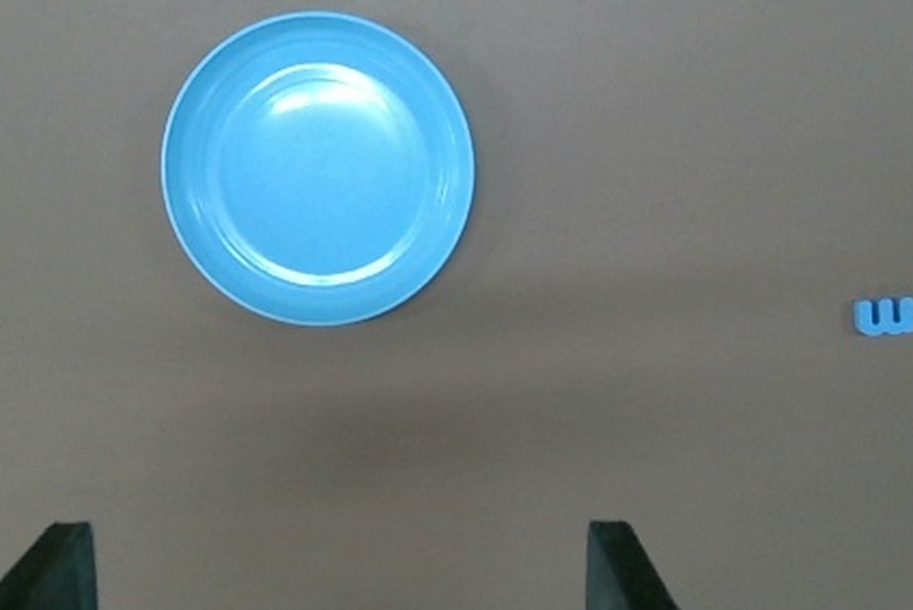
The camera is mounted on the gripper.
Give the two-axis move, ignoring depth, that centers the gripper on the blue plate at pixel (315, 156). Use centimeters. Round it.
4 centimeters to the left / 7 centimeters up
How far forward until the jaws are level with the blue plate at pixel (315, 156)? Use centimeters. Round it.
39 centimeters
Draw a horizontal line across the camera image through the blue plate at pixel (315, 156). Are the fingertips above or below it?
below
